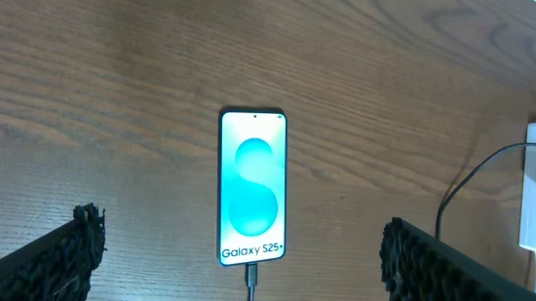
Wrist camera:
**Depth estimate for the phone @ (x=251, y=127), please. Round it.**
33 centimeters.

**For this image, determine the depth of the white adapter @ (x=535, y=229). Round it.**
49 centimeters.

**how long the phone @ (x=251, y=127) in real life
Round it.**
16 centimeters.

